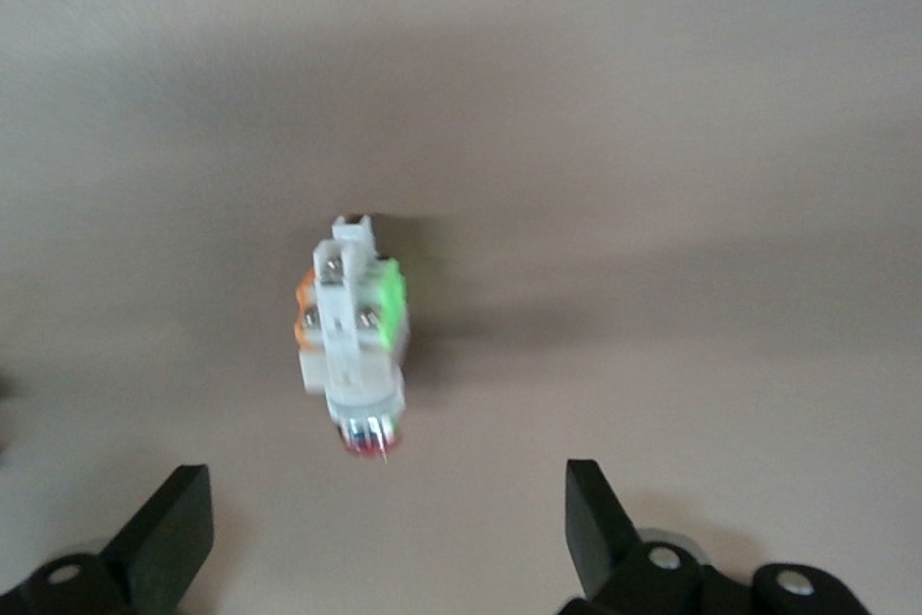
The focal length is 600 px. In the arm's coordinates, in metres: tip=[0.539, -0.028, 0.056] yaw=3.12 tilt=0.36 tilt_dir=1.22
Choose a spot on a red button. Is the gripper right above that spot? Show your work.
Red button: pixel (351, 336)
Spot straight below the gripper: (424, 338)
Gap right in the image ≈ -0.018 m
Gap up in the image ≈ 0.022 m
Image right, in the arm's axes = (cos(yaw), sin(yaw)) = (cos(3.12), sin(3.12)) = (-1.000, 0.022)
Image up, in the arm's axes = (-sin(yaw), cos(yaw)) = (-0.022, -1.000)
Move = gap right * image right + gap up * image up = -0.018 * (-1.000, 0.022) + 0.022 * (-0.022, -1.000) = (0.018, -0.022) m
Goal = tip + move = (0.539, -0.028) + (0.018, -0.022) = (0.557, -0.050) m
Length of the move = sqrt(0.018^2 + (-0.022)^2) = 0.028 m
Lined up (within 0.02 m)? 0.028 >= 0.02, so no
